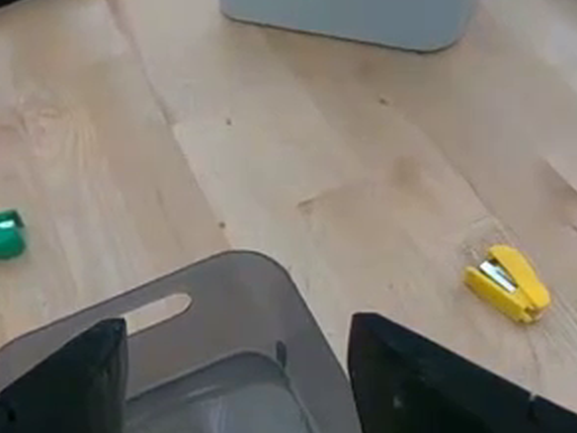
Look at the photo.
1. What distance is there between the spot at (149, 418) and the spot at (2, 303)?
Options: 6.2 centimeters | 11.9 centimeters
11.9 centimeters
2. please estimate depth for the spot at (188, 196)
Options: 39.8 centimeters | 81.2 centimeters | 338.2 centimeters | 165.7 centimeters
39.8 centimeters
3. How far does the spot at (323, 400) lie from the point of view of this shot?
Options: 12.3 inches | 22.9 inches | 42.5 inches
12.3 inches
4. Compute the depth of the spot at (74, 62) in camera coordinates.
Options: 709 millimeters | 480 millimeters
480 millimeters
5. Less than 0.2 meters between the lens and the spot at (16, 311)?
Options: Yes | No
No
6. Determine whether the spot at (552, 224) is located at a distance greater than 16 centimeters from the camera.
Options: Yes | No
Yes
